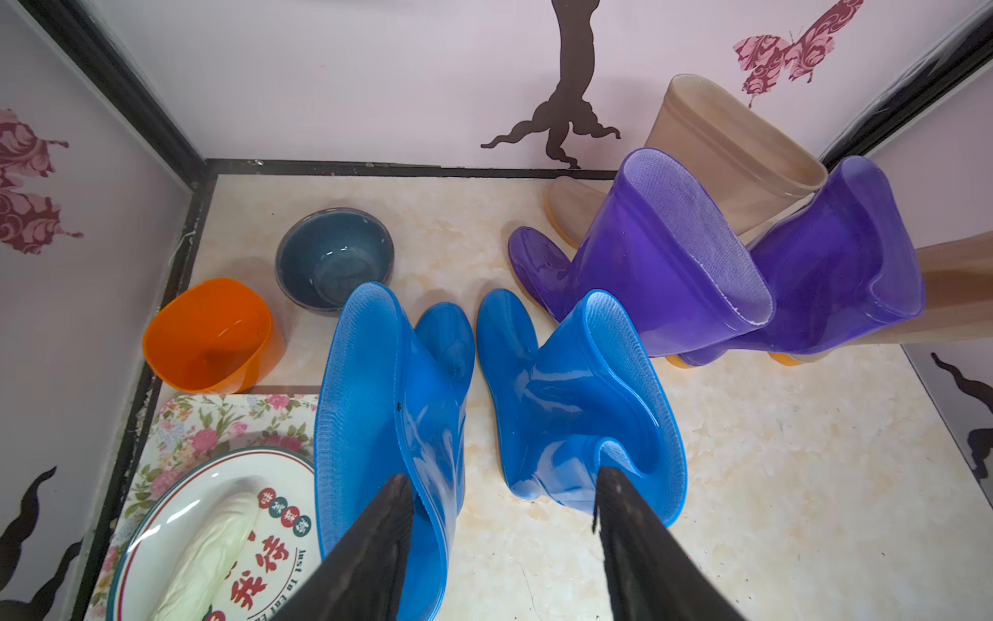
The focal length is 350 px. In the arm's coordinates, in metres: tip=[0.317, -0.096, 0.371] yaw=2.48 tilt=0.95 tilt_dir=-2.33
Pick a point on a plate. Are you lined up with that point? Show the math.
Plate: pixel (277, 561)
Spot straight below the gripper: (462, 490)
Error right in the picture ~ -0.185 m
Error up in the picture ~ -0.060 m
Picture right, in the arm's axes = (cos(yaw), sin(yaw)) = (cos(2.48), sin(2.48)) = (-0.789, 0.614)
Picture up, in the arm's axes = (-sin(yaw), cos(yaw)) = (-0.614, -0.789)
Move = error right * picture right + error up * picture up = -0.185 * (-0.789, 0.614) + (-0.060) * (-0.614, -0.789) = (0.183, -0.066) m
New position = tip + move = (0.317, -0.096) + (0.183, -0.066) = (0.500, -0.162) m
Distance to move = sqrt(0.183**2 + (-0.066)**2) = 0.195 m
Lined up (within 0.02 m)? 0.195 >= 0.02, so no
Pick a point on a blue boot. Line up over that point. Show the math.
Blue boot: pixel (581, 395)
Spot straight below the gripper: (462, 490)
Error right in the picture ~ 0.079 m
Error up in the picture ~ 0.059 m
Picture right, in the arm's axes = (cos(yaw), sin(yaw)) = (cos(2.48), sin(2.48)) = (-0.789, 0.614)
Picture up, in the arm's axes = (-sin(yaw), cos(yaw)) = (-0.614, -0.789)
Move = error right * picture right + error up * picture up = 0.079 * (-0.789, 0.614) + 0.059 * (-0.614, -0.789) = (-0.099, 0.002) m
New position = tip + move = (0.317, -0.096) + (-0.099, 0.002) = (0.218, -0.094) m
Distance to move = sqrt((-0.099)**2 + 0.002**2) = 0.099 m
Lined up before the move (within 0.02 m)? 0.099 >= 0.02, so no
